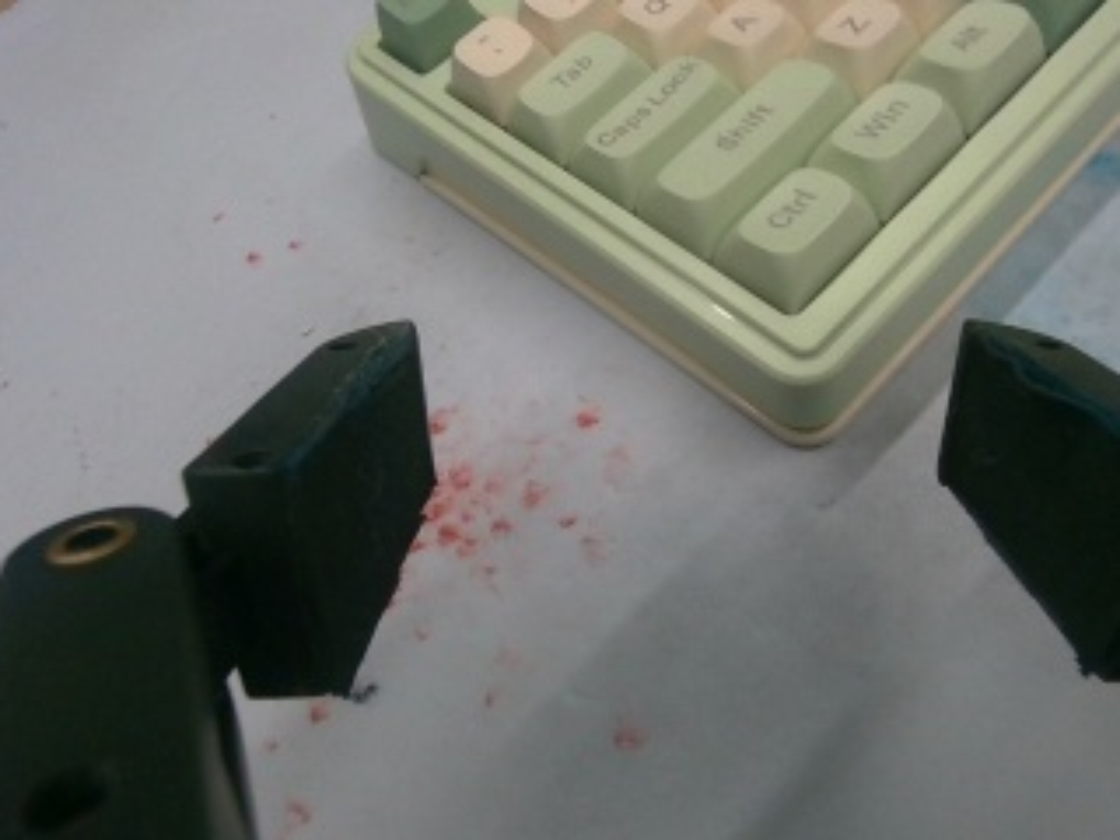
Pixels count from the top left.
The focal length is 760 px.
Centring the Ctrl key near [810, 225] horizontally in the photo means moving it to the left.
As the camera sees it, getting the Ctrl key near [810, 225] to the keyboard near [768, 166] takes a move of 0.5 centimeters left, 1.3 centimeters up and 1.0 centimeters forward.
